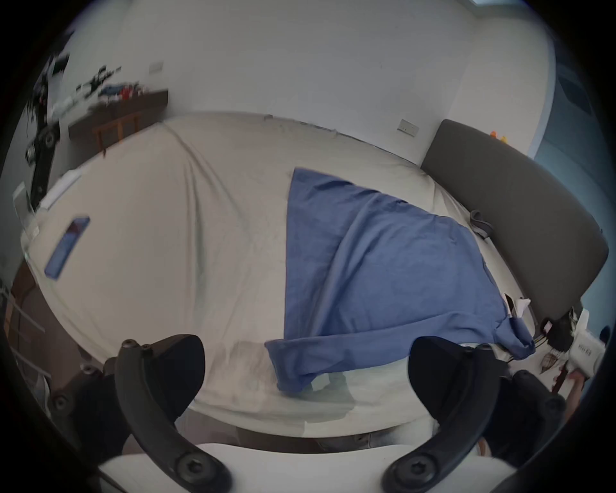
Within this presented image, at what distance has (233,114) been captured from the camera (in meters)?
1.00

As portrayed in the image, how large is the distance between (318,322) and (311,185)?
0.33m

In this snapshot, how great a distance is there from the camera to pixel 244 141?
1.987ft

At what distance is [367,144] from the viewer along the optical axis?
1182mm

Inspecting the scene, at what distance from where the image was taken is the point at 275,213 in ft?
1.11

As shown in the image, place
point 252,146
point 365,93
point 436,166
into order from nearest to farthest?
point 252,146 → point 365,93 → point 436,166

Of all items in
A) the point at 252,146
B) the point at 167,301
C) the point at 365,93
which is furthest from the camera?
the point at 365,93

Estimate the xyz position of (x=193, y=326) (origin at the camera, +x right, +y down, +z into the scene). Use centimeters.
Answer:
(-13.4, 9.2, 17.3)

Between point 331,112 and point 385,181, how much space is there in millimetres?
885

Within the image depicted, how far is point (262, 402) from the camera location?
0.14m

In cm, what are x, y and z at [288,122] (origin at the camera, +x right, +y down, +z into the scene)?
(-13.5, -84.8, 105.0)

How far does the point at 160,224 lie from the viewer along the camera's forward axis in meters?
0.25

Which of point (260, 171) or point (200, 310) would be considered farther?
point (260, 171)

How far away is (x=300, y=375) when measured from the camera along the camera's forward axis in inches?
6.27

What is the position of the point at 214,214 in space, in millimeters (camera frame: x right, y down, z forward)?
(-169, -59, 300)

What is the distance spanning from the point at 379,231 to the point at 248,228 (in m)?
0.26

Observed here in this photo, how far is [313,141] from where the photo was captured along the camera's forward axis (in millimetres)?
807

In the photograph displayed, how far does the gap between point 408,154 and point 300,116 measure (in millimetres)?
930

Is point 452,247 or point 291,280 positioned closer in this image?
point 291,280

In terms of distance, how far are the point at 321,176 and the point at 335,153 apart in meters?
0.36

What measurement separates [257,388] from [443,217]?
683 mm

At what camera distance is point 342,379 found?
0.589 ft

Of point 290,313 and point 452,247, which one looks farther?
point 452,247
